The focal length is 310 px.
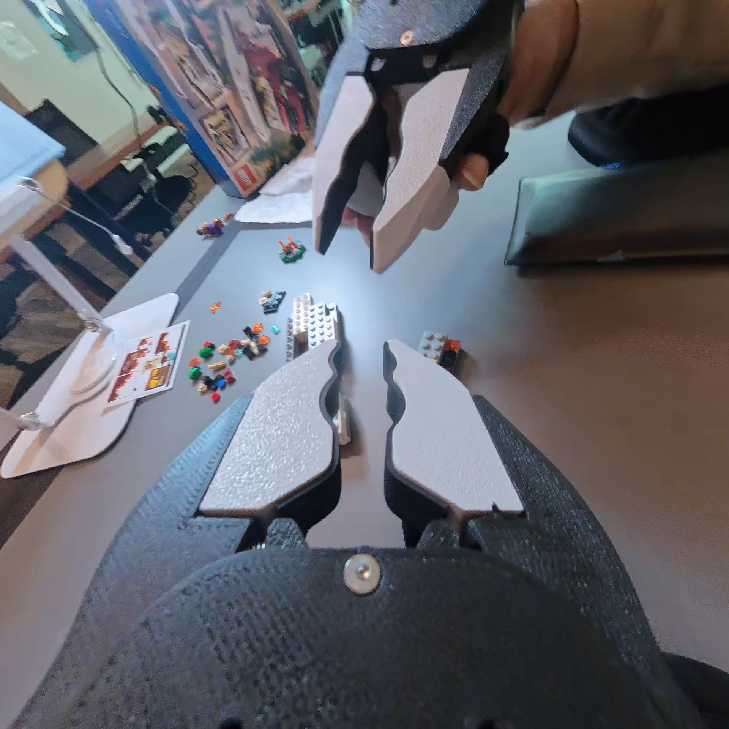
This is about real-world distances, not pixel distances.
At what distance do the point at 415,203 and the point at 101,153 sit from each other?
84.77 inches

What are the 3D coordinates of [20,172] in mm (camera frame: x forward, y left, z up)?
(282, 317, 177)

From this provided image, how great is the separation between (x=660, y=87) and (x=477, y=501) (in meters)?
0.304

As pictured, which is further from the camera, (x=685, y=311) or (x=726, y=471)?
(x=685, y=311)

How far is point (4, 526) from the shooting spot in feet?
0.907

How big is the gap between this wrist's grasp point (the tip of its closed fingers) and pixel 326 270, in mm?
207

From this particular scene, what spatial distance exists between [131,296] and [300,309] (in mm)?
349

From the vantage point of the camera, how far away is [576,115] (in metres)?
0.299

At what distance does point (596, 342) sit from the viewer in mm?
186

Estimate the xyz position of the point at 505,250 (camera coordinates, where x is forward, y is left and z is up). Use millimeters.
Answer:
(254, -117, 95)

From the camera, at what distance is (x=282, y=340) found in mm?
289

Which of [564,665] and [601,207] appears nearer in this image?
[564,665]

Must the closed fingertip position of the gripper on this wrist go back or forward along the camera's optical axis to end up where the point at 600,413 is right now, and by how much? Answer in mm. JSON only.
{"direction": "forward", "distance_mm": 21}

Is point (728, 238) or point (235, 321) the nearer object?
point (728, 238)

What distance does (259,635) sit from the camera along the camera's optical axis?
4.3 cm

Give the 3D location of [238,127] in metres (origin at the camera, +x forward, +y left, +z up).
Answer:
(0.476, 0.196, 0.368)

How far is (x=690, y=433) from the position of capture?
14.7 centimetres

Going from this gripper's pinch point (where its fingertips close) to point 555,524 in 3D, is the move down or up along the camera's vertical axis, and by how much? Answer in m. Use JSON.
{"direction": "down", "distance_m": 0.041}

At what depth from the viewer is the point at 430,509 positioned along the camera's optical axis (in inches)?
2.64

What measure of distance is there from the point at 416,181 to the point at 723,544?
0.201 metres

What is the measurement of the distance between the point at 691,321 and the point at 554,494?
18.9cm

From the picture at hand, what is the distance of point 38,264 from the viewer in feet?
1.067

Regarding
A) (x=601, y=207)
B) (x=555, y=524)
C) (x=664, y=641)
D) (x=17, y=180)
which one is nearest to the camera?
(x=555, y=524)

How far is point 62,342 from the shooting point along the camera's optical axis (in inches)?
89.69

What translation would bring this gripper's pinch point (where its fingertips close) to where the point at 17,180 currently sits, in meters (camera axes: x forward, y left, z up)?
(0.130, 0.311, 0.156)

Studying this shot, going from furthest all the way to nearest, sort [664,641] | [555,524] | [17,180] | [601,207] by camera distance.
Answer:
[17,180] > [601,207] > [664,641] > [555,524]

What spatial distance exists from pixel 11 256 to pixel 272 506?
1.714 m
